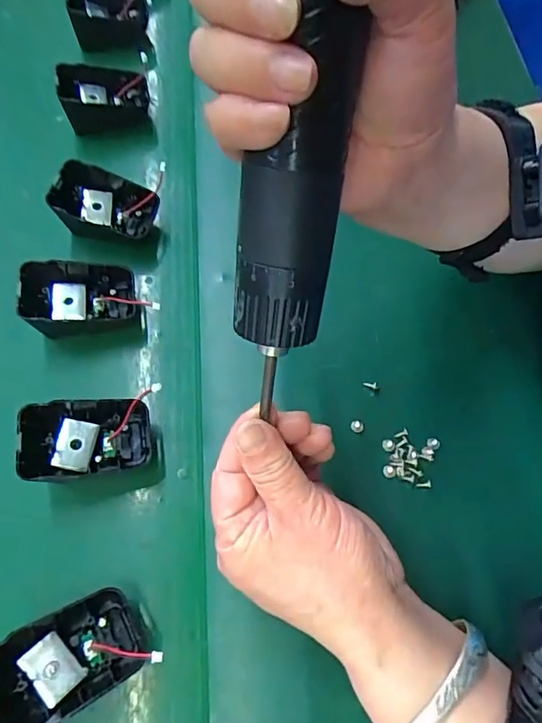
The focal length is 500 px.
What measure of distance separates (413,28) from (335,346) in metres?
0.202

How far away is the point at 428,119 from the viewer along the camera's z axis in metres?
0.170

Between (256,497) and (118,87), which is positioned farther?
(118,87)

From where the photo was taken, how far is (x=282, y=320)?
0.181 meters

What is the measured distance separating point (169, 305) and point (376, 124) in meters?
0.213

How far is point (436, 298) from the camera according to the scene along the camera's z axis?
0.325m

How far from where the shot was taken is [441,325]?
0.330 metres

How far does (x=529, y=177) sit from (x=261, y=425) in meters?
0.164

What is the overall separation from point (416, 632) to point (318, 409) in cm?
14.1

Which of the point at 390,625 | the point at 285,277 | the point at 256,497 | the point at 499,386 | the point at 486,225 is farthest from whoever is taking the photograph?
the point at 499,386

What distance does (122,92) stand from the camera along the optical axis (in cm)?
40.9

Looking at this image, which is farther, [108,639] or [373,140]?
[108,639]

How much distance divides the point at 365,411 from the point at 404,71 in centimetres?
20.3

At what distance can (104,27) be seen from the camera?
1.410 feet

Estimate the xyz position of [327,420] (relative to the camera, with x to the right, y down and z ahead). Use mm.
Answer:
(35, 36, 312)

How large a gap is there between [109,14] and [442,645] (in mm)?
513

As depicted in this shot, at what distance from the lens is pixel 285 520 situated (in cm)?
20.8

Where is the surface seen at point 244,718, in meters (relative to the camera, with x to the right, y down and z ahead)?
(-0.013, 0.174, 0.244)

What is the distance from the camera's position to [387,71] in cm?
15.2

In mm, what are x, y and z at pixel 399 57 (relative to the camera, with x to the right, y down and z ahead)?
(38, -91, 150)

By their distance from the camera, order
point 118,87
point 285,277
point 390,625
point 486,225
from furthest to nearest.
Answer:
1. point 118,87
2. point 486,225
3. point 390,625
4. point 285,277

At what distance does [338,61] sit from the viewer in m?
0.145

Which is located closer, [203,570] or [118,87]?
[203,570]
